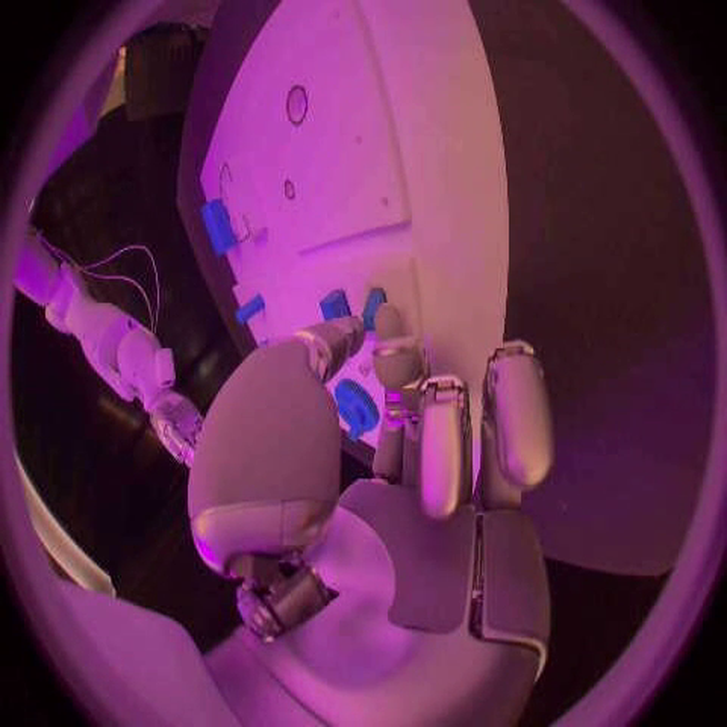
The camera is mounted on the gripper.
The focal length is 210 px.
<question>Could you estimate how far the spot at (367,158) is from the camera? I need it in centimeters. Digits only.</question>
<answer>9.0</answer>
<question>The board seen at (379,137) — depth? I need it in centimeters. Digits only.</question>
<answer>8.1</answer>
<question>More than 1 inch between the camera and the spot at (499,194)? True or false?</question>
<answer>true</answer>
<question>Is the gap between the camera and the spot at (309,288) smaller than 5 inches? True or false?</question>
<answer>false</answer>
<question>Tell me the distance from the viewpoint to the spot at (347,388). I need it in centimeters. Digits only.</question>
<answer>22.5</answer>
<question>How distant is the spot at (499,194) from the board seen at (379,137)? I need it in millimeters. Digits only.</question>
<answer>63</answer>
